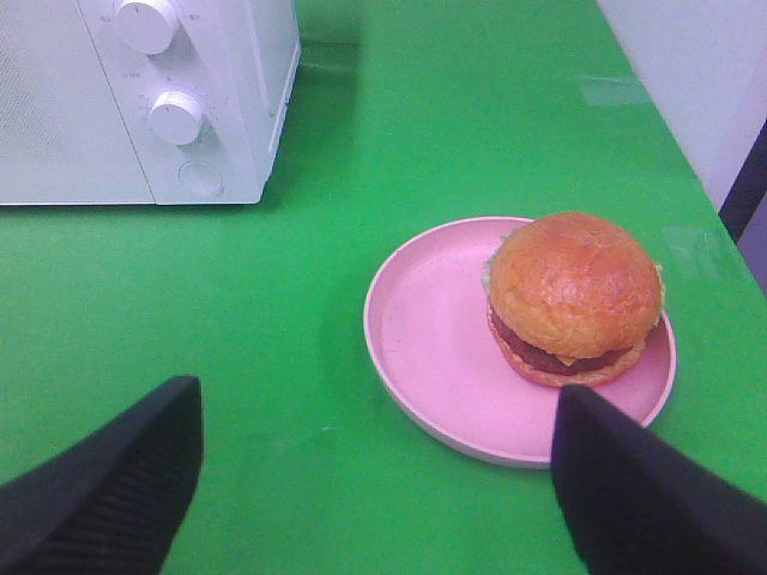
lateral move to align with the pink plate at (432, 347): Right 4.0 cm.
jaw tips to the pink plate forward along the gripper's axis: 27.2 cm.
end effector to the burger axial: 20.3 cm.
